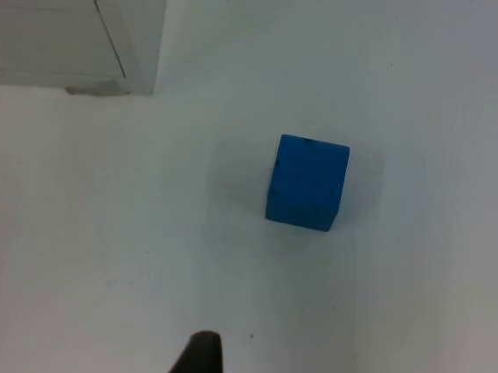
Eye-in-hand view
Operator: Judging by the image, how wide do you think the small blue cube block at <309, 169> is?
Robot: 4.8 cm
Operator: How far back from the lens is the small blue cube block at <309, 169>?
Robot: 37.0 cm
